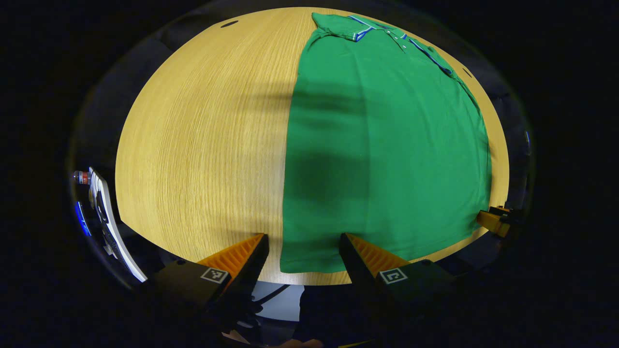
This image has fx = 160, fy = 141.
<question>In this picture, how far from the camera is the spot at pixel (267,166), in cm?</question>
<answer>16 cm</answer>
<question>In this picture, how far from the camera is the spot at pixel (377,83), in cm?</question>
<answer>15 cm</answer>
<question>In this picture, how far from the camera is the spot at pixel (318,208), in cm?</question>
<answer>15 cm</answer>
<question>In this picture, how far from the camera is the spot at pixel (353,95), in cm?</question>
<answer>15 cm</answer>
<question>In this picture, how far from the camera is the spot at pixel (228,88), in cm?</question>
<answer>15 cm</answer>
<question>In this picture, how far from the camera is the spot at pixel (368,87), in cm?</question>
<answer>15 cm</answer>
